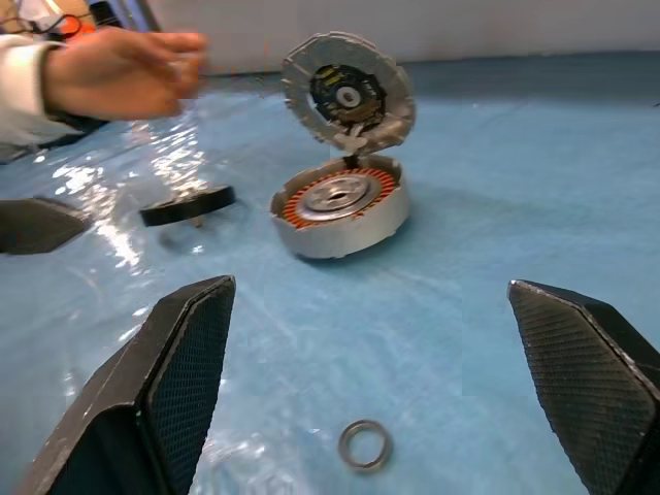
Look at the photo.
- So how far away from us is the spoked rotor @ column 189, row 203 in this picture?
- Roughly 34.9 cm.
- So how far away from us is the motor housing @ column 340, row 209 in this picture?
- Roughly 26.6 cm.
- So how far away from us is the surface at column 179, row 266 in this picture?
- Roughly 31.6 cm.
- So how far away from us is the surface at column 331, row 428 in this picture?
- Roughly 17.1 cm.
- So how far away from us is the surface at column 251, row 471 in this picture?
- Roughly 16.6 cm.
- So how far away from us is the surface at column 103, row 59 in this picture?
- Roughly 33.9 cm.
